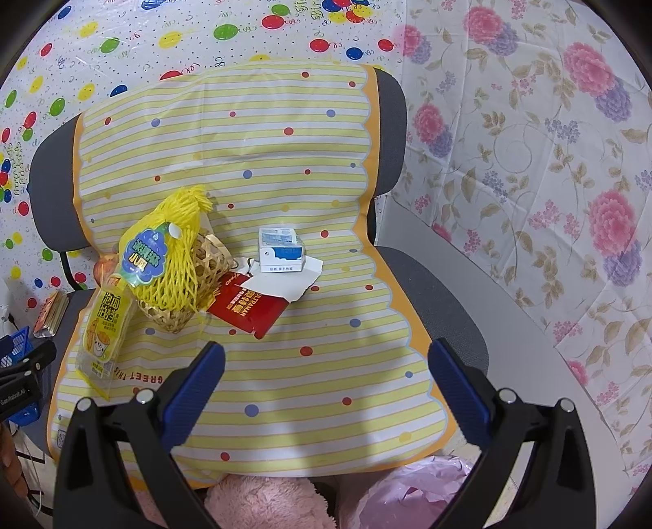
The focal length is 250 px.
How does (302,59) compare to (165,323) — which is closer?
(165,323)

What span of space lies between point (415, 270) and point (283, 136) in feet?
1.032

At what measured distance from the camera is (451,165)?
513 mm

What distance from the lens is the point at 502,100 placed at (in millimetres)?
316

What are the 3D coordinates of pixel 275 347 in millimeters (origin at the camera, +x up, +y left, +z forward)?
(-89, 61, 296)

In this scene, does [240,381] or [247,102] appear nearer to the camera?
[240,381]

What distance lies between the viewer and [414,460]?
0.743 feet

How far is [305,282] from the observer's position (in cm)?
39.4

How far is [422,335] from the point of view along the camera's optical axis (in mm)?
307

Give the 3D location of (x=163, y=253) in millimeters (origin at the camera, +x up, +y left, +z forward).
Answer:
(24, 182, 241)

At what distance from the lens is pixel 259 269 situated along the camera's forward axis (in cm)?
38.9

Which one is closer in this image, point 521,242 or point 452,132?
point 521,242

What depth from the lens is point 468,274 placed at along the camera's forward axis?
55.8 cm

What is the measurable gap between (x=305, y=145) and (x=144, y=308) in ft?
1.118

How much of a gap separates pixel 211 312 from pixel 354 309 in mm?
198

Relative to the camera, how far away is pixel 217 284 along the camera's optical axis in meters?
0.346

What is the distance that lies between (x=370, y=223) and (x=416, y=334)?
26.6 centimetres

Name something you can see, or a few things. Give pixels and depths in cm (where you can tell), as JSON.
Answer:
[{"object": "orange notebook", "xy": [51, 311]}, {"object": "yellow striped mat", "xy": [253, 155], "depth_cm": 36.0}, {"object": "pink plastic bag", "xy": [412, 497]}, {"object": "small woven basket", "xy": [200, 265], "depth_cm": 29.1}, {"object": "clear sausage wrapper", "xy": [102, 330]}, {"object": "red packet", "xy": [253, 311], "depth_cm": 31.2}]
